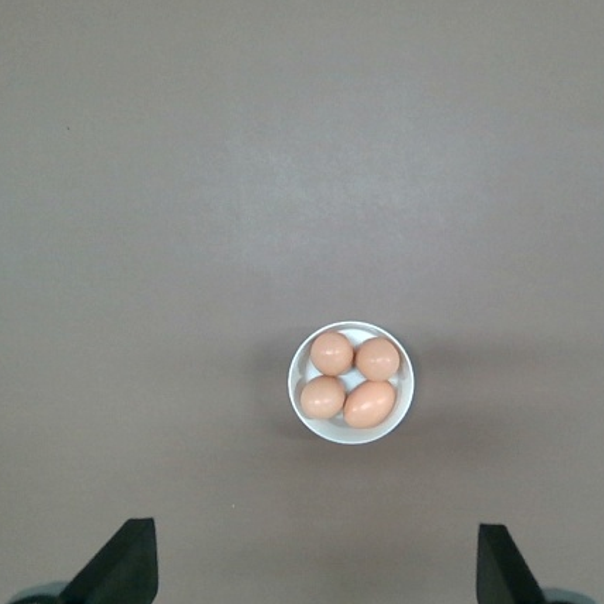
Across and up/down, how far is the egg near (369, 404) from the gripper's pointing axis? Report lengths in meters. Right: 0.025 m, down: 0.045 m
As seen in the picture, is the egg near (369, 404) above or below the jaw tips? Above
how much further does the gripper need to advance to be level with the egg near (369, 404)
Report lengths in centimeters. Approx. 34.6 cm
